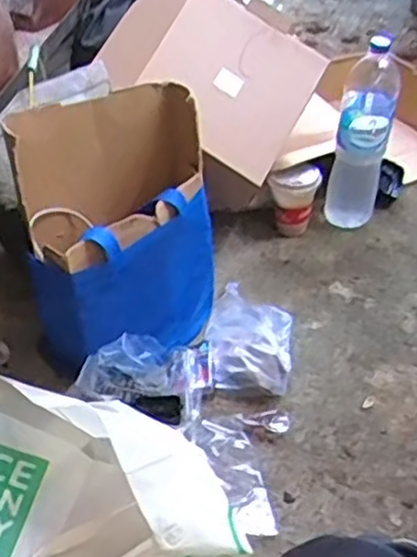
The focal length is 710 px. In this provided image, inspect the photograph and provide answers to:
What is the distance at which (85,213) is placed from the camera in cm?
111.2

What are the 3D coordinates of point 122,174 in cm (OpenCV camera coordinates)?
(-13.3, -15.8, 111.3)

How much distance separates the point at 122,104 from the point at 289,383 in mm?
468

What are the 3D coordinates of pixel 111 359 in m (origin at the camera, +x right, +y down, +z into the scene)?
(-0.140, 0.116, 1.007)

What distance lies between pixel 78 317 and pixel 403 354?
0.492 meters

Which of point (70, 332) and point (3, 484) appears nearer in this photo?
point (3, 484)

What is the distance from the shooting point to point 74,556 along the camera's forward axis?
81.9cm

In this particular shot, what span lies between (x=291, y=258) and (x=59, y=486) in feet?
1.960

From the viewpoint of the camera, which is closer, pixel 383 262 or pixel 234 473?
pixel 234 473

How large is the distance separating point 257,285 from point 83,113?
398 millimetres

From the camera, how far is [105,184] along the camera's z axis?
43.57 inches

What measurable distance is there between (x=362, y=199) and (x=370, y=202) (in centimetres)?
1.6

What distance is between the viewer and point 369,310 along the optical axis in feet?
3.882

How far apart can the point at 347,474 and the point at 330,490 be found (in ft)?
0.115

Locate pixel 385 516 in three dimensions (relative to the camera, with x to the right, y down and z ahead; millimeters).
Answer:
(223, 299, 894)

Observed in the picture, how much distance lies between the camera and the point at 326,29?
6.789 ft

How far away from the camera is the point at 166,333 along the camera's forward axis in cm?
105.1

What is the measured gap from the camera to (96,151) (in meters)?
1.084

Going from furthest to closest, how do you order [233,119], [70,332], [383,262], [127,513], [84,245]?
1. [233,119]
2. [383,262]
3. [70,332]
4. [84,245]
5. [127,513]

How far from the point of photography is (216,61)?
131.5 centimetres

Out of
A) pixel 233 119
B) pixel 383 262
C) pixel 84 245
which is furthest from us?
pixel 233 119

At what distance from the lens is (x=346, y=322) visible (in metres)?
1.152

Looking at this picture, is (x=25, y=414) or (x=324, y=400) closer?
(x=25, y=414)
